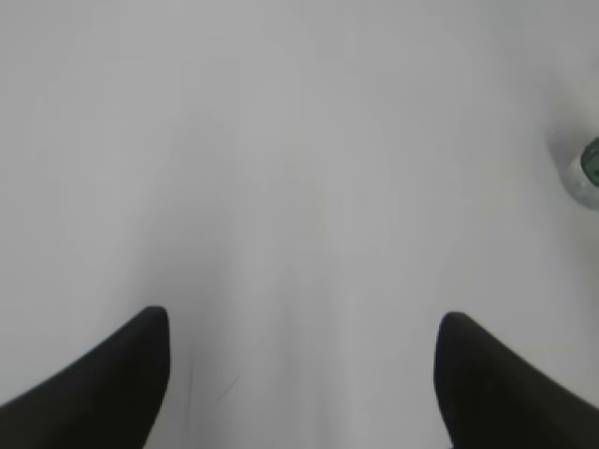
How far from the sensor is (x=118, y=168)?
399 millimetres

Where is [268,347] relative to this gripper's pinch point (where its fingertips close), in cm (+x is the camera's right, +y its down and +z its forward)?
(-2.5, 6.8, 21.2)

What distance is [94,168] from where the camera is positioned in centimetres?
39.8

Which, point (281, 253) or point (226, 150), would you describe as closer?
point (281, 253)

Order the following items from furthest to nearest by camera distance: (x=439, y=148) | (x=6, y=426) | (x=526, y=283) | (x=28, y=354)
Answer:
1. (x=439, y=148)
2. (x=526, y=283)
3. (x=28, y=354)
4. (x=6, y=426)

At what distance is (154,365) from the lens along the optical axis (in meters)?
0.11

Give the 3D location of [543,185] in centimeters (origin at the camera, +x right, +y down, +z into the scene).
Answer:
(22.3, -2.1, 42.4)

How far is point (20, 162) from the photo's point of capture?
0.40m

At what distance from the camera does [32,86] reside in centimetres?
43.8

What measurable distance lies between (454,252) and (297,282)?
0.13 metres

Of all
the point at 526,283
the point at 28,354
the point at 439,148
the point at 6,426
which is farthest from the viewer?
the point at 439,148

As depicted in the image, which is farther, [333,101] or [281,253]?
[333,101]

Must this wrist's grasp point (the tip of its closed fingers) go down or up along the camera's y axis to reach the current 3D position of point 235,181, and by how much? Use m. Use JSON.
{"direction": "up", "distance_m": 0.055}

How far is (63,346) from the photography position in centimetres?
32.3

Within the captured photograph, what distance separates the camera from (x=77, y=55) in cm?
46.3

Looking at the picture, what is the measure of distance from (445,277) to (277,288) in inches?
5.33

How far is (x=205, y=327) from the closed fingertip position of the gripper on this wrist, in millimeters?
233

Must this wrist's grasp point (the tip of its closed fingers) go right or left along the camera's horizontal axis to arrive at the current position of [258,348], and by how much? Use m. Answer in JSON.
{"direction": "left", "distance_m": 0.032}

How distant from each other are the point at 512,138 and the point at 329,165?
184mm

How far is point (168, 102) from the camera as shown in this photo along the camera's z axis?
442mm

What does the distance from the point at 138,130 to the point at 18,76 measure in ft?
0.45

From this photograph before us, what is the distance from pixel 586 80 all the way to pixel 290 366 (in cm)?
43.8

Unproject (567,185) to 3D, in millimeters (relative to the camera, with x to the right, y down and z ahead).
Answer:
(246, -21, 426)

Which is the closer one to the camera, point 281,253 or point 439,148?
point 281,253

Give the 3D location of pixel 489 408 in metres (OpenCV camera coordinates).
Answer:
(0.037, 0.039, 0.092)

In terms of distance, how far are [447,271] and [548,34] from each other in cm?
34.3

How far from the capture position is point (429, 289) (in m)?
0.36
